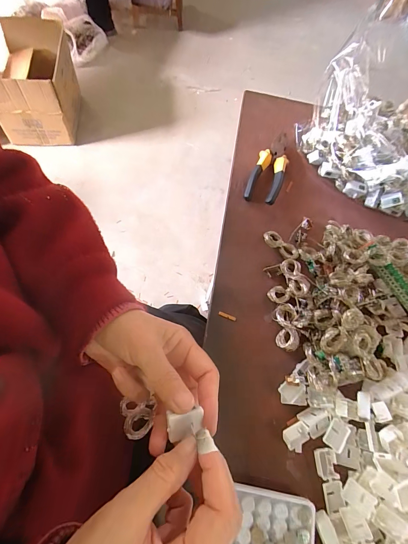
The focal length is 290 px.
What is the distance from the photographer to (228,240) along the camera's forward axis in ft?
1.342

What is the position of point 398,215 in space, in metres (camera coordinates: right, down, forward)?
(0.290, -0.084, 0.429)

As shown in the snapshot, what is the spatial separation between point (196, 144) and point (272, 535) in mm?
1534

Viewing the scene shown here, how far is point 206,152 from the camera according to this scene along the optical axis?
4.793 feet

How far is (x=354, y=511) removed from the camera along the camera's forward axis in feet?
0.886

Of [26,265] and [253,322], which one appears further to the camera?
[253,322]

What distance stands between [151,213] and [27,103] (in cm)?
64.6

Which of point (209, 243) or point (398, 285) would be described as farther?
point (209, 243)

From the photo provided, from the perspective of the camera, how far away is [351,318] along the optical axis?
0.322 meters

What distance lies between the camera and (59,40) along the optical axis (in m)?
1.345

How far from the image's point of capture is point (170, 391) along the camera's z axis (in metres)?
0.217

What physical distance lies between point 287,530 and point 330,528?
0.043 meters

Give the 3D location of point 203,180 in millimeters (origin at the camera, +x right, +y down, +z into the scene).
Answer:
(-3, -436, 1367)

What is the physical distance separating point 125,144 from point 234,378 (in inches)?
54.46

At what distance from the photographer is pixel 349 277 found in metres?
0.352

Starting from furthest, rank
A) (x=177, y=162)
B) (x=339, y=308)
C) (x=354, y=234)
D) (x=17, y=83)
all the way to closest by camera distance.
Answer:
(x=177, y=162), (x=17, y=83), (x=354, y=234), (x=339, y=308)

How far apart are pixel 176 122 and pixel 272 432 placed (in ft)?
5.384

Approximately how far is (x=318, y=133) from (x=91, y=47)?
176.3 centimetres

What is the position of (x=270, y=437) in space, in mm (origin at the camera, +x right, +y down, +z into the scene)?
(70, 175, 305)

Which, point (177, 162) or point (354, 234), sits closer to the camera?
point (354, 234)

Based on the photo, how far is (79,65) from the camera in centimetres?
162.9

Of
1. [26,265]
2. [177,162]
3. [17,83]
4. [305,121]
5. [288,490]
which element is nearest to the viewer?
[26,265]

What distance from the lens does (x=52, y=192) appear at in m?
0.272
